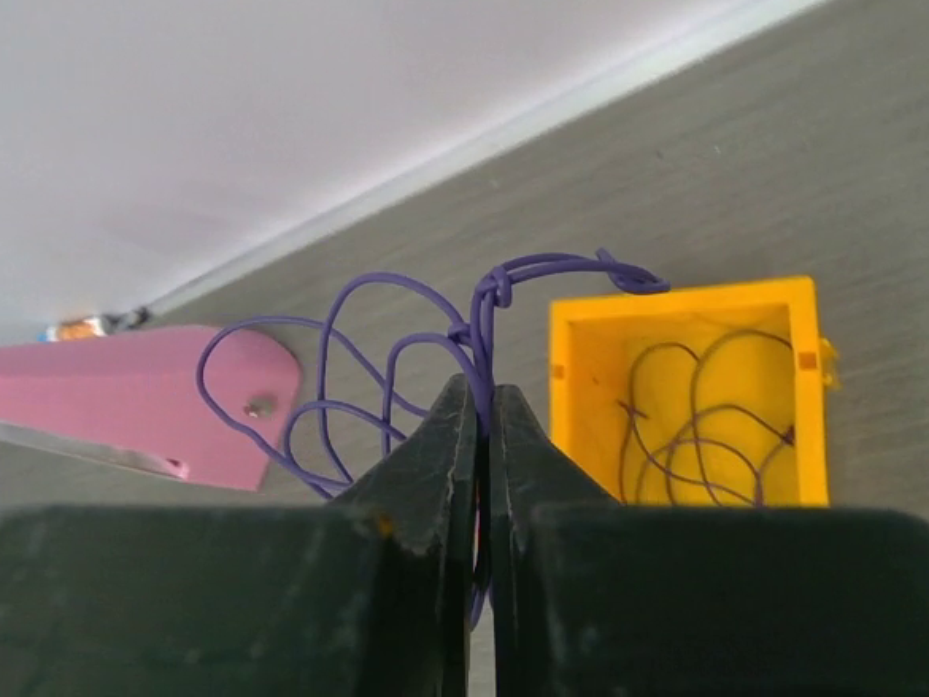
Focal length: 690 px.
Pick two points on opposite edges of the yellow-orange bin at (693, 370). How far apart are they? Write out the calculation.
Actual size ≈ 11.9 cm
Opposite edges: (551, 391), (823, 391)
Size in pixels = 823 - 551 = 272 px
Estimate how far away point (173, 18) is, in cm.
34.1
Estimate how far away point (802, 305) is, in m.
0.279
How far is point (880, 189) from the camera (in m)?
0.343
